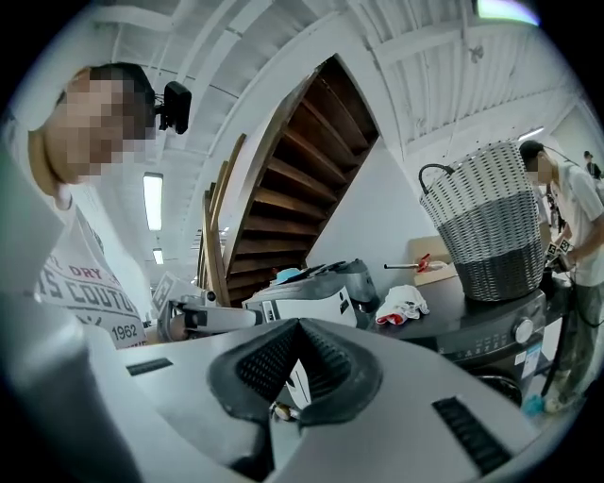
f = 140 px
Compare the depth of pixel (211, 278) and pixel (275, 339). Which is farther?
It would be pixel (211, 278).
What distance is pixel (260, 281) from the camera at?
Estimated at 1.78m.
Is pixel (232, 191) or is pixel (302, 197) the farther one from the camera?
Pixel (302, 197) is farther.
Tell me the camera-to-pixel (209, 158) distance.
About 1.09m.
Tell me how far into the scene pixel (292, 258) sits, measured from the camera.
Pixel (292, 258) sits about 2.16m away.
